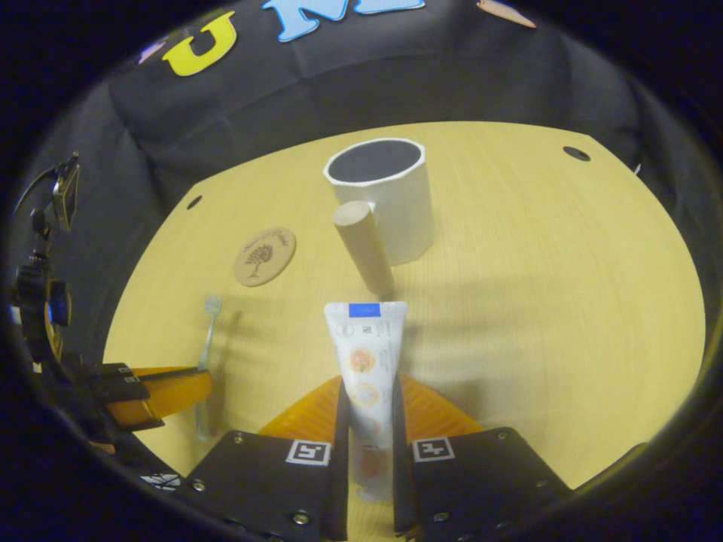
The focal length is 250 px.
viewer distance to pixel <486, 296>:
172mm
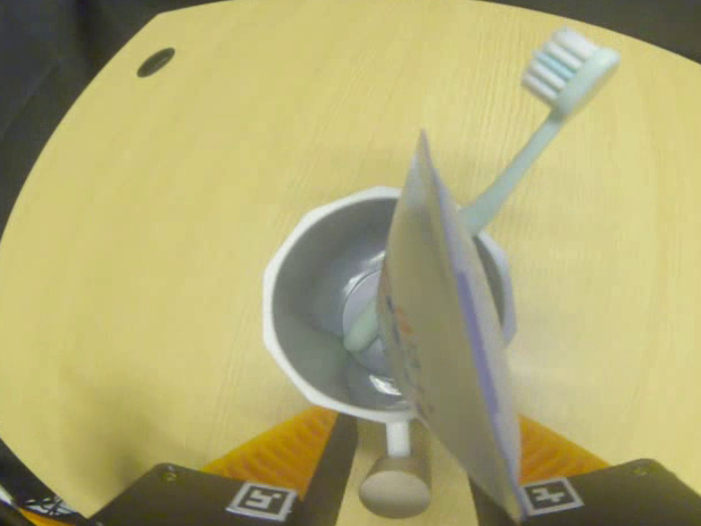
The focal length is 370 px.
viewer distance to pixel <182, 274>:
300mm
